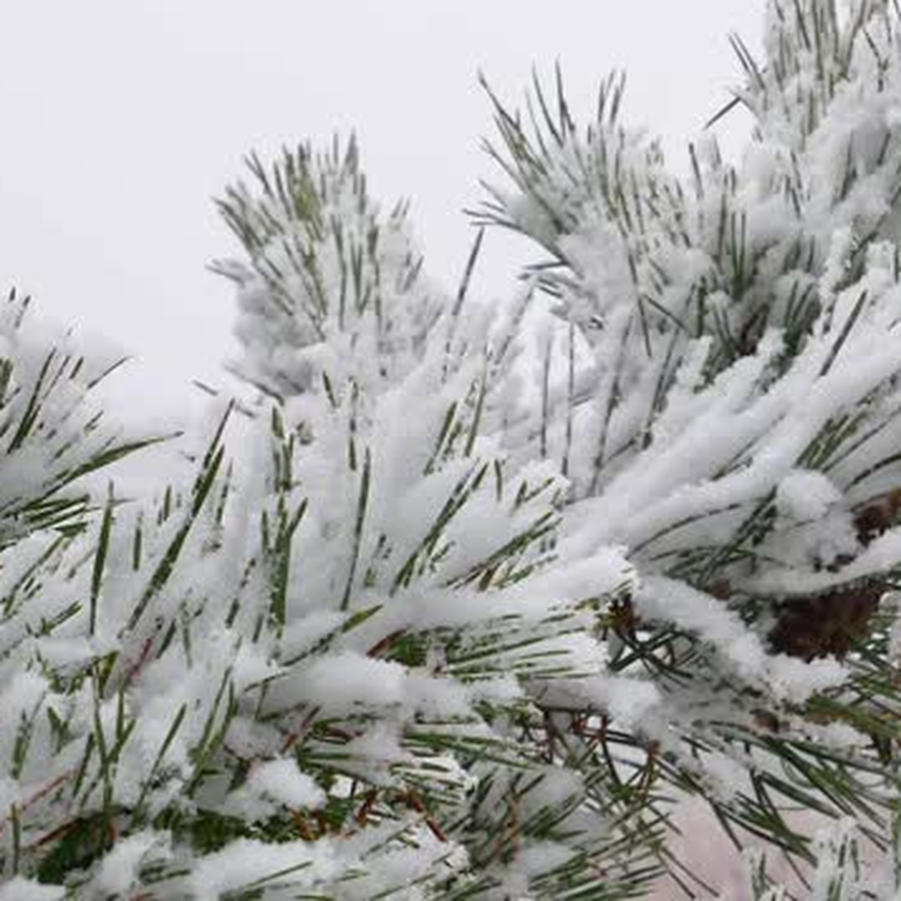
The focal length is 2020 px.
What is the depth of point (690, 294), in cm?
55.9
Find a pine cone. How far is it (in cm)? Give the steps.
Position in the image: (836, 606)
Edge pixels: (801, 657), (899, 500)
Span in pixels = sqrt((899 - 801)**2 + (657 - 500)**2) = 185 px
Physical span ~ 5.0 cm
Depth = focal length * physical span / span in pixels = 2020 * 5.0 / 185 = 54.6 cm
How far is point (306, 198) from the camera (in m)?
0.70
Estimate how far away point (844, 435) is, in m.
0.49
